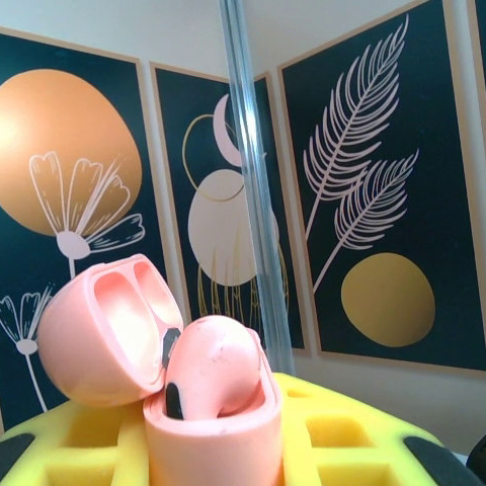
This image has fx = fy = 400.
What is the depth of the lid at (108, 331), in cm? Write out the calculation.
True size ≈ 2.2 cm
Edges: (82, 272), (138, 399)
Size in pixels = √((138 − 82)² + (399 − 272)²) = 139 px
Depth = focal length × true size ÷ size in pixels = 400 × 2.2 ÷ 139 = 6.3 cm
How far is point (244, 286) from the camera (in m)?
0.889
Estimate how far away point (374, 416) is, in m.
0.069
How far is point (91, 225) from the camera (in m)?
0.644
